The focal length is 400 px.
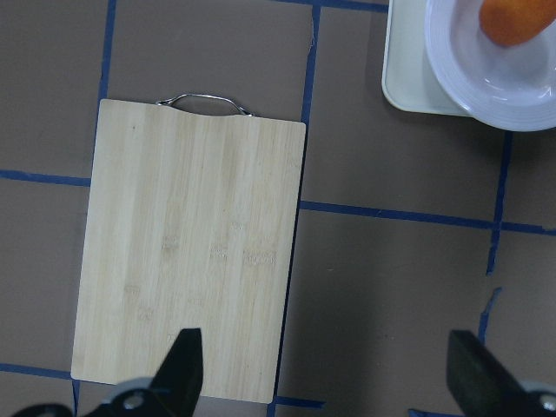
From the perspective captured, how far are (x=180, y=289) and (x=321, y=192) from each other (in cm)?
20.2

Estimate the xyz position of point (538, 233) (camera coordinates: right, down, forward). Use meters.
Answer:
(0.303, 0.030, 0.474)

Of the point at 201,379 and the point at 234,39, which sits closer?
the point at 201,379

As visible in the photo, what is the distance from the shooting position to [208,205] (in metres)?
0.470

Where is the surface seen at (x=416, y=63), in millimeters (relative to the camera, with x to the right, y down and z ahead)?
(158, -169, 470)

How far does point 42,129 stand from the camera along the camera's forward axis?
1.570 ft

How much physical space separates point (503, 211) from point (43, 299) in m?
0.561

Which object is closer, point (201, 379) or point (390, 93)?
point (201, 379)

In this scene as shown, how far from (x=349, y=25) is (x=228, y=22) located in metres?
0.142

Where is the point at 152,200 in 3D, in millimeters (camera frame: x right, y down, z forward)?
(-152, -9, 471)

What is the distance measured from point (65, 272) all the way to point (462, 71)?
0.526 meters

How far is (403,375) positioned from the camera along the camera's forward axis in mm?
481

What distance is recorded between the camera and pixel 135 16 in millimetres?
473

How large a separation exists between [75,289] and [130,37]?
30.8 cm

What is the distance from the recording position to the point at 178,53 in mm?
474

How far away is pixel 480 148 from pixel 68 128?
491mm

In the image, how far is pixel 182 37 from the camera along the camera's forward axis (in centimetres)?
47.3

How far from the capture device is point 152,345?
476 mm

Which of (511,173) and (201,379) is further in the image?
(511,173)

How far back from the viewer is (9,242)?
1.588 feet

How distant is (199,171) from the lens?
18.47 inches
